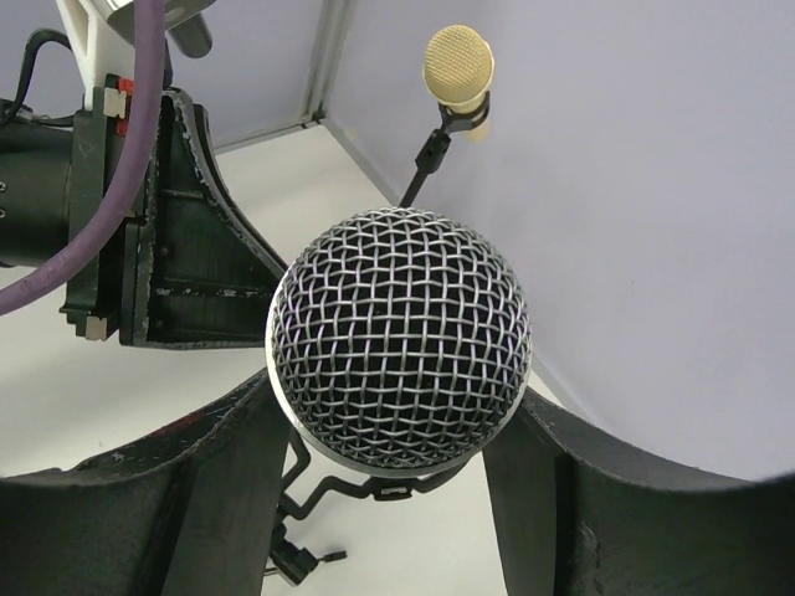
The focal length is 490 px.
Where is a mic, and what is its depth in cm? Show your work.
Pixel: (399, 347)
Edges: (304, 438), (494, 248)
Span in pixels = √((494 − 304)² + (438 − 248)²) = 269 px
Actual span ≈ 5.7 cm
Depth = focal length × actual span ÷ span in pixels = 490 × 5.7 ÷ 269 = 10.4 cm
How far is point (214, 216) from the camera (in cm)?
19.8
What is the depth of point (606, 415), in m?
0.675
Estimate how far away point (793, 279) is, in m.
0.446
